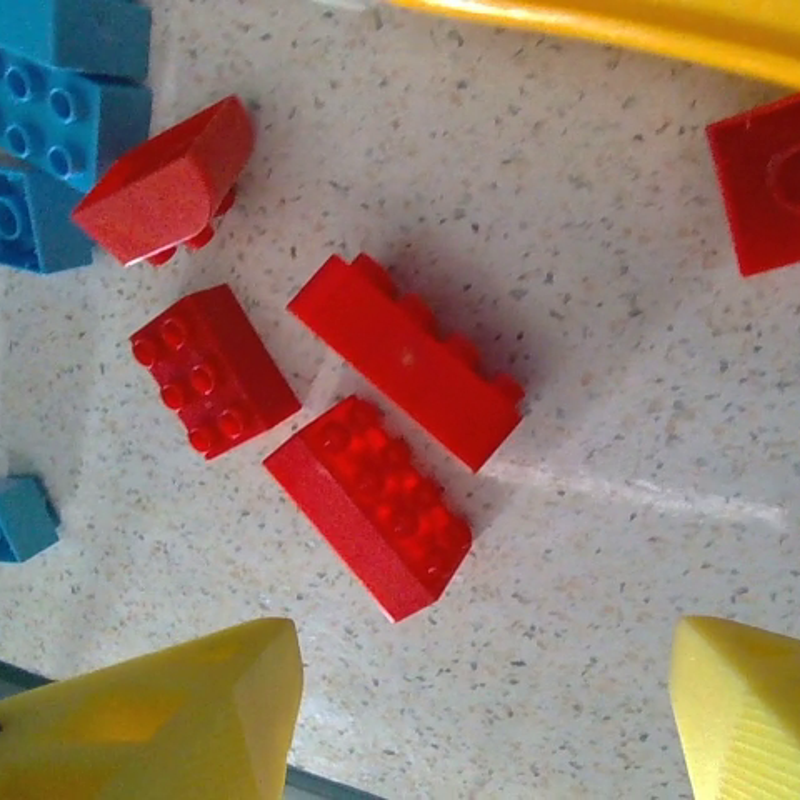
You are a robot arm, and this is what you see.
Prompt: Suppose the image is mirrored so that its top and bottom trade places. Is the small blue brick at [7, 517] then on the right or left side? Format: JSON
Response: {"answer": "left"}

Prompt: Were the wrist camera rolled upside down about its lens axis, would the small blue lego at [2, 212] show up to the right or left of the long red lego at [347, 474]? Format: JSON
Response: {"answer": "right"}

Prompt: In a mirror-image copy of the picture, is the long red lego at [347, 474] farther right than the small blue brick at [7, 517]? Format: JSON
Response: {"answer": "no"}

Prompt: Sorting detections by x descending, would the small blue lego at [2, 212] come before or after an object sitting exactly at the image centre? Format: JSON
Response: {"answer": "after"}

